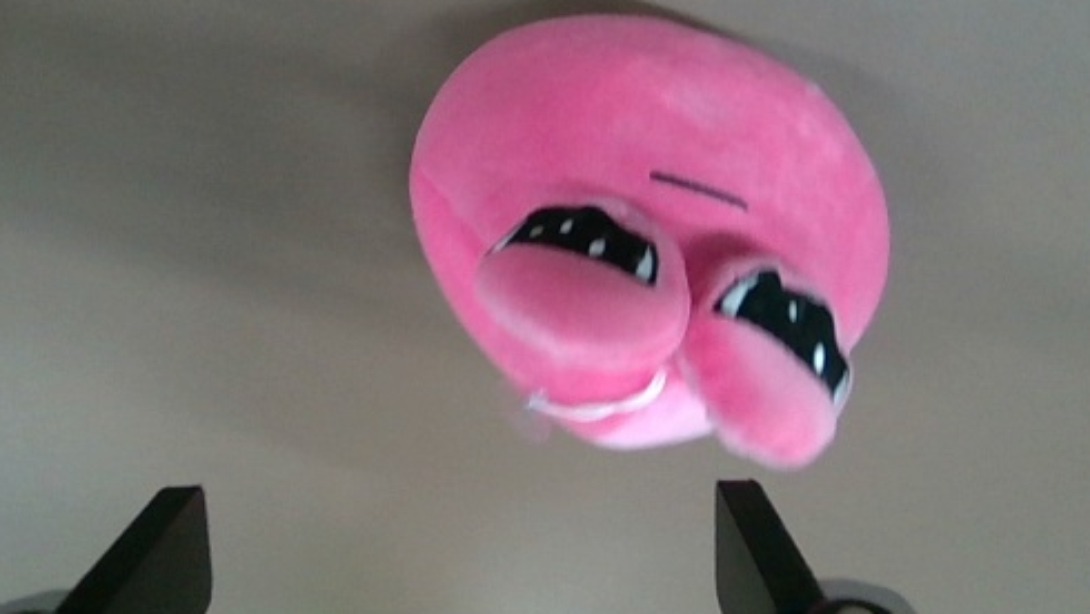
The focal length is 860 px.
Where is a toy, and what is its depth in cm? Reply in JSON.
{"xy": [655, 219], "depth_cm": 27.0}
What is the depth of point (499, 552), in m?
0.515
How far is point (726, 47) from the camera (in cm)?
31.0
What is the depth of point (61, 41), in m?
0.414
